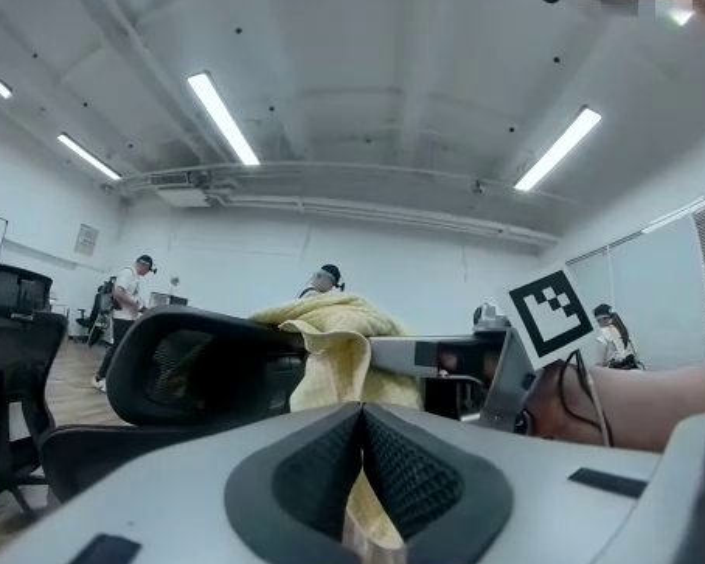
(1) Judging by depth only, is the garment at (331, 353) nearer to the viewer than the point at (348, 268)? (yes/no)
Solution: Yes
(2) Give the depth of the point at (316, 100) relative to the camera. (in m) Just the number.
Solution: 2.45
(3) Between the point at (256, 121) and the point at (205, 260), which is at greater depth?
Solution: point at (205, 260)
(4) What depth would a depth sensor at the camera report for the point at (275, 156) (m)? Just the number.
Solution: 3.35
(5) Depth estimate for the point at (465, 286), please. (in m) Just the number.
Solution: 3.39
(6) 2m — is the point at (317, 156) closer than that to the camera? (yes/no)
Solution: No
